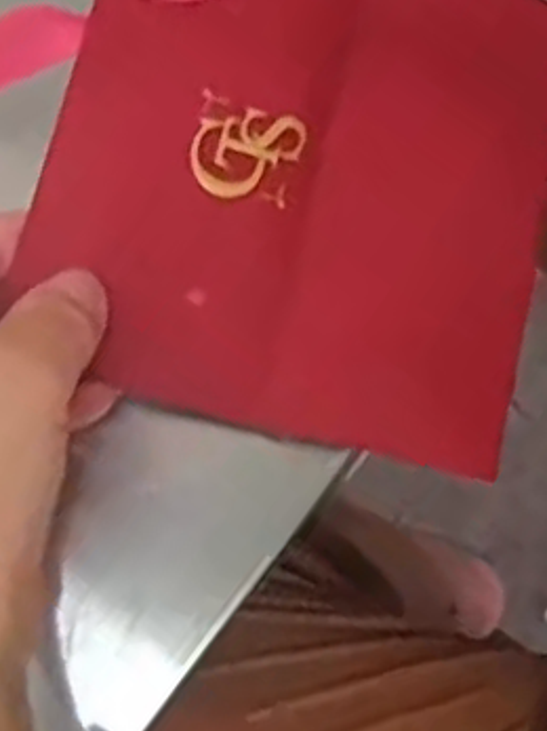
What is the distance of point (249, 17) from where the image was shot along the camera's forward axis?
319mm

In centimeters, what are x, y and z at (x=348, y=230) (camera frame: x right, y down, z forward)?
(2.1, -3.7, 33.1)

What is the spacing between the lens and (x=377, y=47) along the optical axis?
32.2cm

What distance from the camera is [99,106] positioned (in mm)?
315

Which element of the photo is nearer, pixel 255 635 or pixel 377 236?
pixel 377 236

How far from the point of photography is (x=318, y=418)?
328mm

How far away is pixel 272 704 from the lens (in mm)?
482

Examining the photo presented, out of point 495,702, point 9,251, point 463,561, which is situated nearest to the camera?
point 9,251

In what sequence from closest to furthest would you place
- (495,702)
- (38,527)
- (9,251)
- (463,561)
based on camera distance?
(38,527), (9,251), (495,702), (463,561)

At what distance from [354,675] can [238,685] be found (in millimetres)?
46

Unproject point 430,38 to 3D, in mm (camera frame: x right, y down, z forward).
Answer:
(43, -90, 322)

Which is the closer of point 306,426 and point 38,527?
point 38,527

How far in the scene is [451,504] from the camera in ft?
3.592

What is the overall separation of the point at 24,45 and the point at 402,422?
0.487 feet

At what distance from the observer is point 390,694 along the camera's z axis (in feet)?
1.606

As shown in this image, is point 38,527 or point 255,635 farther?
point 255,635

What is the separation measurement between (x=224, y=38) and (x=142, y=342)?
0.280 ft

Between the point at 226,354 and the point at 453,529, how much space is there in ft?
2.637

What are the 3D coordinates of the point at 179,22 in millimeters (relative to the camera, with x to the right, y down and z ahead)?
(-26, -93, 317)

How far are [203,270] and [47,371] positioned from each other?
0.074 m

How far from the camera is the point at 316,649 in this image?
498 mm

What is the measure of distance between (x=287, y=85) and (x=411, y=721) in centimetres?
26.9

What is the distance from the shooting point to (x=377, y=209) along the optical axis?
0.332 metres
